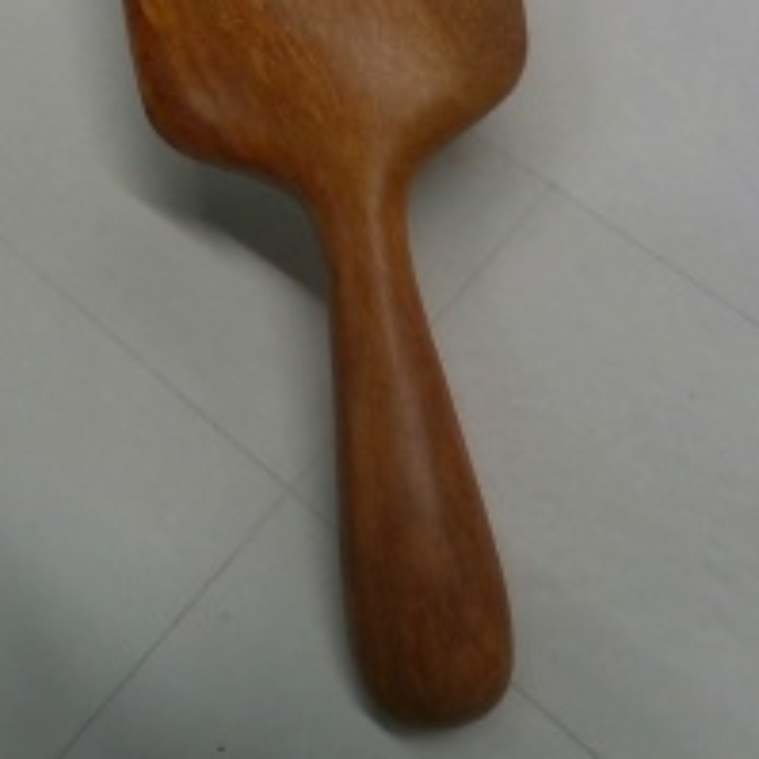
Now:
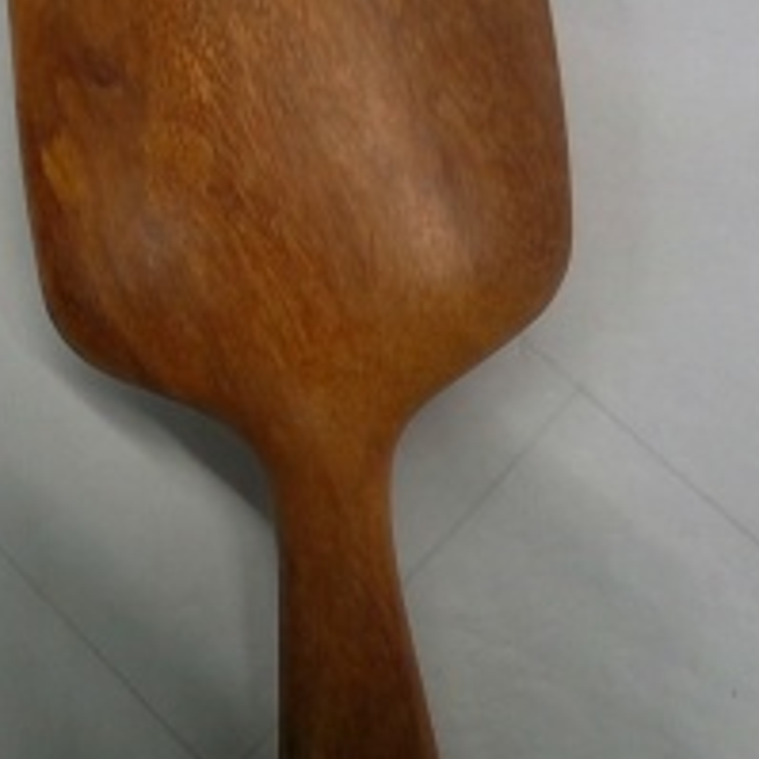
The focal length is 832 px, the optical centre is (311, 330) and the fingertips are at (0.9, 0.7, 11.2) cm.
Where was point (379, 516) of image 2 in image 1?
[400, 237]
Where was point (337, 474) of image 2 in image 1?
[366, 200]
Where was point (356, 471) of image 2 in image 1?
[380, 197]
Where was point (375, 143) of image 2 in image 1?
out of view
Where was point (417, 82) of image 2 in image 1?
out of view
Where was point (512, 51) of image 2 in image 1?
out of view
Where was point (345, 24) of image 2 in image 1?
out of view
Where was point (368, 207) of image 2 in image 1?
[377, 10]
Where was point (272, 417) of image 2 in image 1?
[317, 161]
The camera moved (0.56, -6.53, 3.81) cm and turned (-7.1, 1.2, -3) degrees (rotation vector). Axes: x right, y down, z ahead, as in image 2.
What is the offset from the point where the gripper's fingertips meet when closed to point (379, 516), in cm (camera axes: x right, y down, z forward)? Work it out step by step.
Same point in image 1: (400, 237)
Lens distortion: small
Without the rotation = (400, 237) rotated by (7.1, -1.2, 3) degrees = (392, 135)
Parallax in y = 135 − 516 = -381 px
Pixels from centre = 135 − 330 = -195 px
Depth = (focal length × move down − pixels from centre × move ahead) ÷ parallax = (832 × (-6.53) − (-195) × 3.81) ÷ (-381) = (-5432.96 − (-742.95)) ÷ (-381) = -4690.01 ÷ (-381) = 12.3 cm
Right of the camera = (x − centre x) × depth ÷ focal length = (379 − 311) × 12.3 ÷ 832 = 1.0 cm
Down from the camera = (y − centre y) × depth ÷ focal length = (516 − 330) × 12.3 ÷ 832 = 2.7 cm
Offset = (right, down, depth) − fingertips = (1.0, 2.7, 12.3) − (0.9, 0.7, 11.2) = (0.1, 2.0, 1.1) cm
Between the fingers? no
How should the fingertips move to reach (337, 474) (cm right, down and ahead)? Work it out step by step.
Same point in image 1: (366, 200)
Lens distortion: small
Without the rotation = (366, 200) rotated by (7.1, -1.2, 3) degrees = (359, 95)
Parallax in y = 95 − 474 = -379 px
Pixels from centre = 95 − 330 = -235 px
Depth = (focal length × move down − pixels from centre × move ahead) ÷ parallax = (832 × (-6.53) − (-235) × 3.81) ÷ (-379) = (-5432.96 − (-895.35)) ÷ (-379) = -4537.61 ÷ (-379) = 12.0 cm
Right of the camera = (x − centre x) × depth ÷ focal length = (337 − 311) × 12.0 ÷ 832 = 0.4 cm
Down from the camera = (y − centre y) × depth ÷ focal length = (474 − 330) × 12.0 ÷ 832 = 2.1 cm
Offset = (right, down, depth) − fingertips = (0.4, 2.1, 12.0) − (0.9, 0.7, 11.2) = (-0.5, 1.4, 0.8) cm
Between the fingers? maybe
